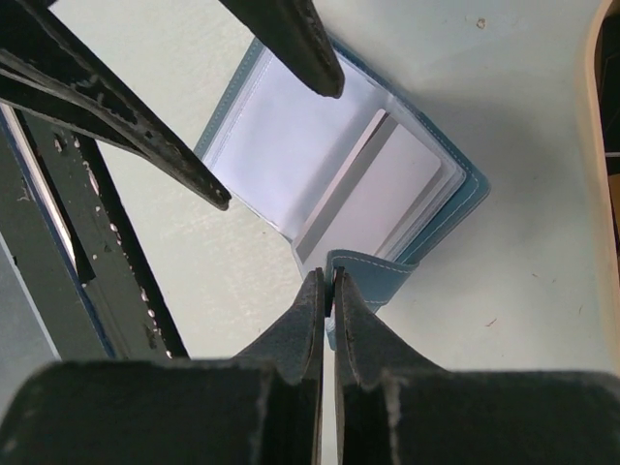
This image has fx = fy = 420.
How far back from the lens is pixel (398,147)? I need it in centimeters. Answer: 18.9cm
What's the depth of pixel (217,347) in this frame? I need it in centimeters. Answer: 29.4cm
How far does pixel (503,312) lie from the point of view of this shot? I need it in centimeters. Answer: 20.7cm
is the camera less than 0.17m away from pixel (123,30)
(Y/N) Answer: N
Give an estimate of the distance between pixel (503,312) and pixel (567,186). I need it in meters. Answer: 0.069m
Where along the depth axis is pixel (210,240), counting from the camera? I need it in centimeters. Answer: 27.3cm
